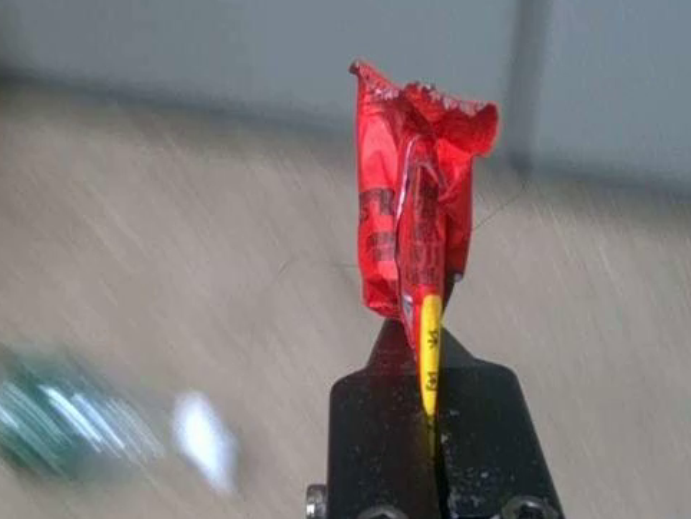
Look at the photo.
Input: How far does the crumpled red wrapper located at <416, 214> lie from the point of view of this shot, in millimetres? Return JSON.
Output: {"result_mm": 137}
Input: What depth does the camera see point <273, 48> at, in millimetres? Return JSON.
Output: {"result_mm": 627}
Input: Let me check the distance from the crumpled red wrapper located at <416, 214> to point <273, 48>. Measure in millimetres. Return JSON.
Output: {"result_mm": 514}
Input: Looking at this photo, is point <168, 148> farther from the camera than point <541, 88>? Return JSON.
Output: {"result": true}
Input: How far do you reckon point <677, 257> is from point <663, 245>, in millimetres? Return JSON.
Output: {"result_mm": 14}
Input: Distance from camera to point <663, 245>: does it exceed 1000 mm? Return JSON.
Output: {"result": false}
